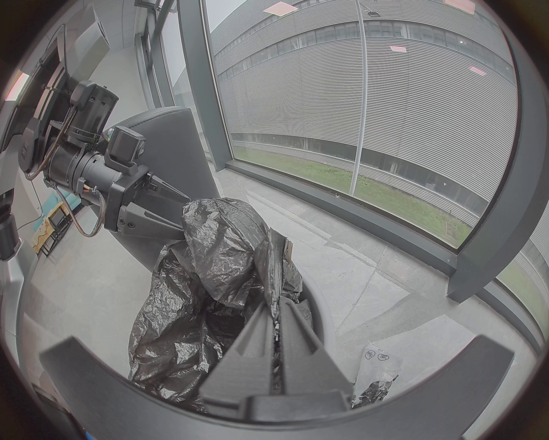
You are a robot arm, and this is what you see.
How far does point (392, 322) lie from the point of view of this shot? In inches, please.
about 10.2 inches
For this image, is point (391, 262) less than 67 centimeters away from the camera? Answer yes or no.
yes
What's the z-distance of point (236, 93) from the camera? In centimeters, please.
about 66.7 centimeters
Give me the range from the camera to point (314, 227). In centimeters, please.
about 52.7 centimeters
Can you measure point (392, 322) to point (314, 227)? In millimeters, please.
about 378 millimeters
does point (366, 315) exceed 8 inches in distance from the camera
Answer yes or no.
yes
